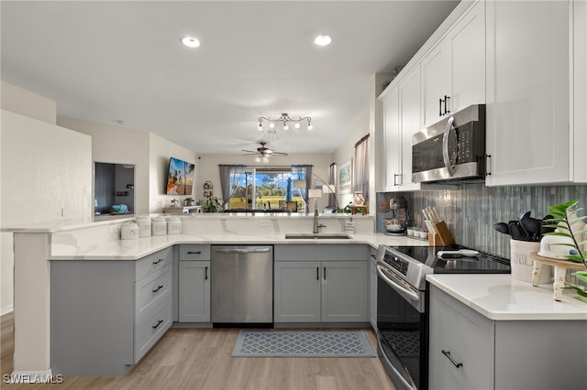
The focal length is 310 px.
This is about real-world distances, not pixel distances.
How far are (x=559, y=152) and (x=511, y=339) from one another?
0.71 m

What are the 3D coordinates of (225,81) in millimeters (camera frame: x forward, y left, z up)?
(3605, 791, 1321)

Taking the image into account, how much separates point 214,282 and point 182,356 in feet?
2.20

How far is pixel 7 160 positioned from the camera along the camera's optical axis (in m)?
3.33

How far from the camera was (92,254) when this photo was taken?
2229mm

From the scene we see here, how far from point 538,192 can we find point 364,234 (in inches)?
72.2

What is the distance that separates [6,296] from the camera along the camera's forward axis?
3400mm

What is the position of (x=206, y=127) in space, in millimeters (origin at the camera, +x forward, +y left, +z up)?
(6059, 1685, 1311)

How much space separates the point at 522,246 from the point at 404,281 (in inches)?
23.4

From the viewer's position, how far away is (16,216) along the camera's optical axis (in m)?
3.45

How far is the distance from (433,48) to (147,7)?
205 cm

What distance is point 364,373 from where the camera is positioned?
2.22 meters

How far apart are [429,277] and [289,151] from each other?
788 cm

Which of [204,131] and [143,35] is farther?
[204,131]

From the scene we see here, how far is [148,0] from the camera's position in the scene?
214 cm

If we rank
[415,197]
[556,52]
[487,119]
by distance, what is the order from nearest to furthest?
[556,52] → [487,119] → [415,197]

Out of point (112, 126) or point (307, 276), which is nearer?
point (307, 276)

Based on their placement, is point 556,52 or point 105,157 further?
point 105,157

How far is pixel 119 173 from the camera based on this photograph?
888cm

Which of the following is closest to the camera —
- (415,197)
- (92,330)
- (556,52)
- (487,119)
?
(556,52)

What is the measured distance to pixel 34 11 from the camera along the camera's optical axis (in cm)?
229

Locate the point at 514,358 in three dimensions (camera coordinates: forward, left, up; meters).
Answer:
(1.10, -0.78, -0.58)

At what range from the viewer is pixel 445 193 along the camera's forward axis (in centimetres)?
263
